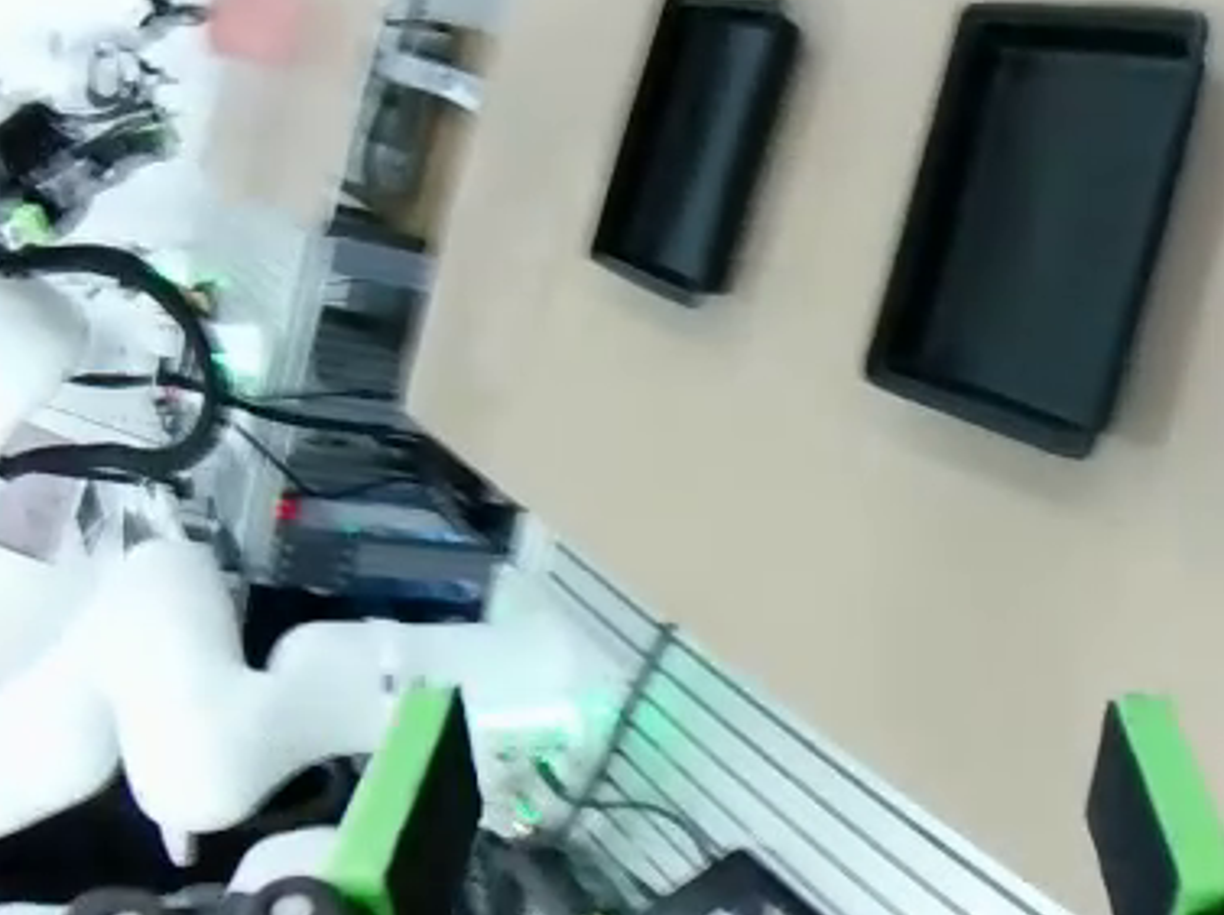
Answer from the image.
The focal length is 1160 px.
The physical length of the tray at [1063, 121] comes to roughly 7.5in.
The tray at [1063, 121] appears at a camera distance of 20.3in.
